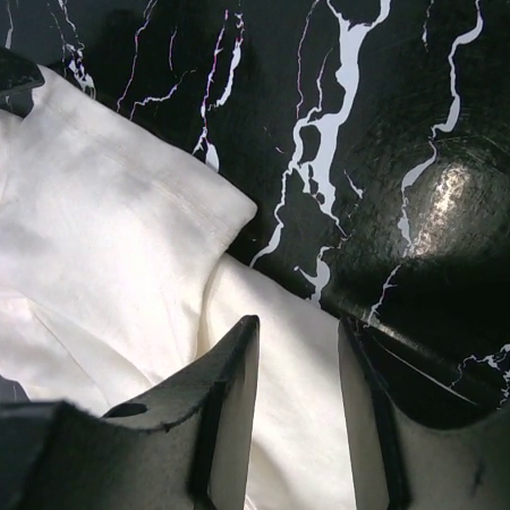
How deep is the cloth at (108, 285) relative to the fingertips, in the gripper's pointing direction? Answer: Approx. 54 millimetres.
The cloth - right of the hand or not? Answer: Nope.
